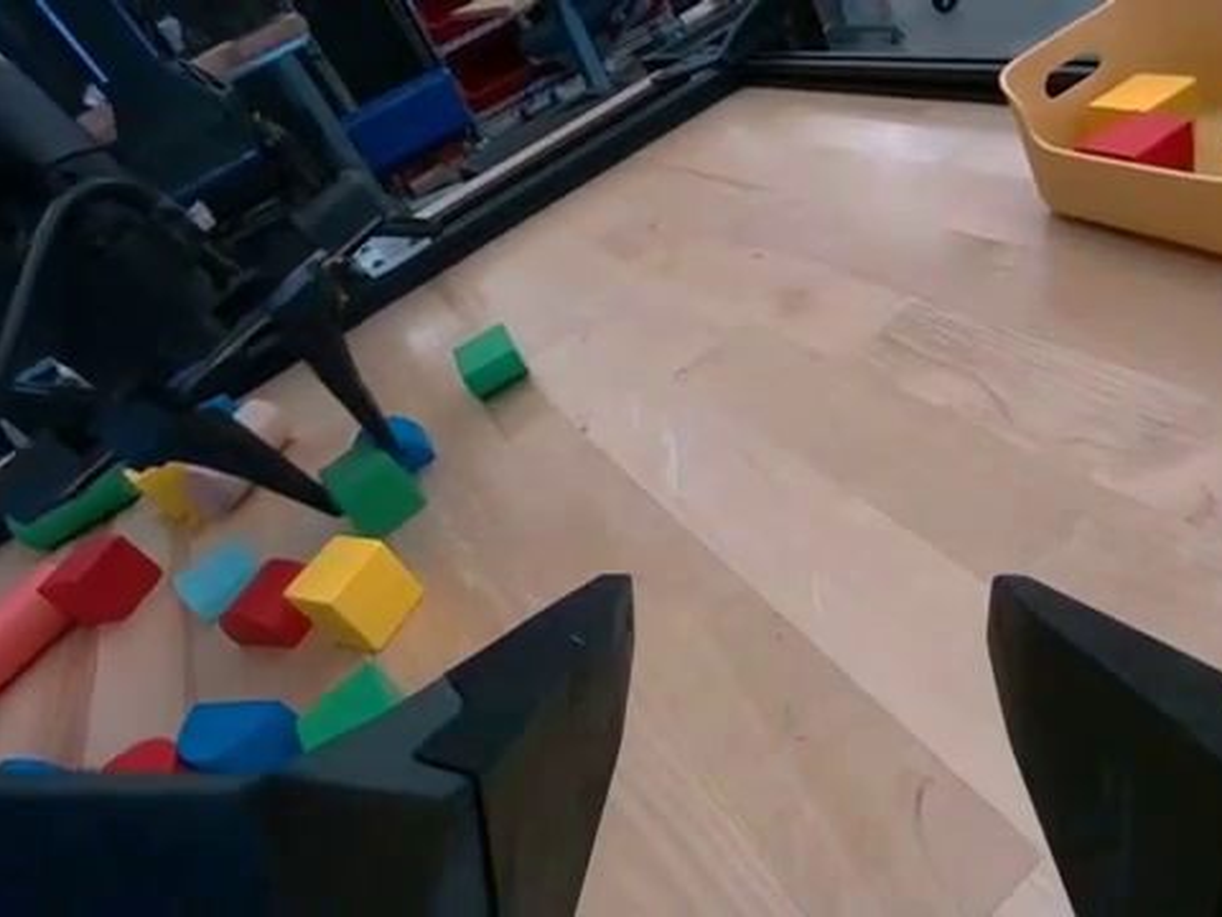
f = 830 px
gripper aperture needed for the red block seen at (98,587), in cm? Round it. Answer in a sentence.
The breadth of the red block seen at (98,587) is about 4cm.
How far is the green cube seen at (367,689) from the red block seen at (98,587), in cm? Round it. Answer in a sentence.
distance from the green cube seen at (367,689) to the red block seen at (98,587) is roughly 23cm
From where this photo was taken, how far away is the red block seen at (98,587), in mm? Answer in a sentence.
Relative to the camera, the red block seen at (98,587) sits at a depth of 388mm.
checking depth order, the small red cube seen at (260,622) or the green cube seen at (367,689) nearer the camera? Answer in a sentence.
Of the small red cube seen at (260,622) and the green cube seen at (367,689), the camera is closer to the green cube.
